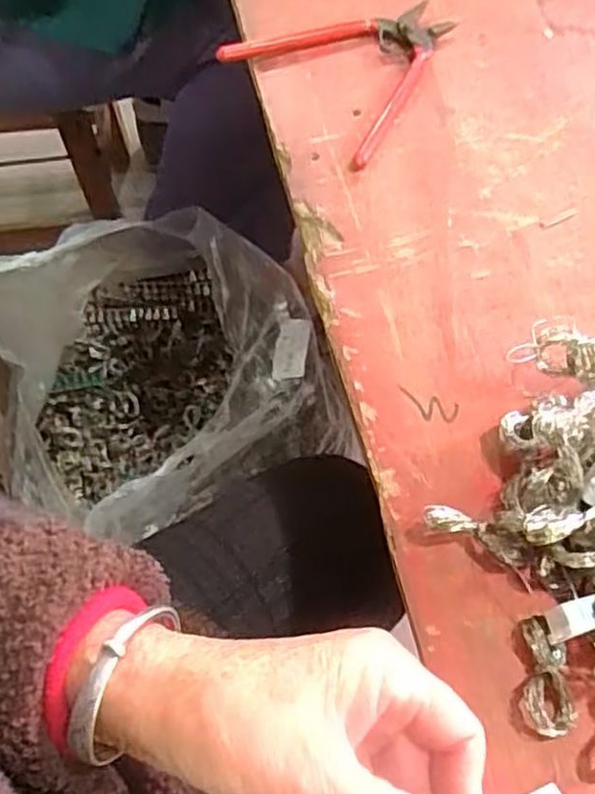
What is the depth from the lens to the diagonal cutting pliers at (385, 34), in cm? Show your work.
Edges: (218, 47), (365, 169)
True size parallel to the image plane ≈ 12.1 cm
Size in pixels = √((365 − 218)² + (169 − 47)²) = 191 px
Focal length ≈ 710 px
Depth = focal length × true size ÷ size in pixels = 710 × 12.1 ÷ 191 = 45.0 cm
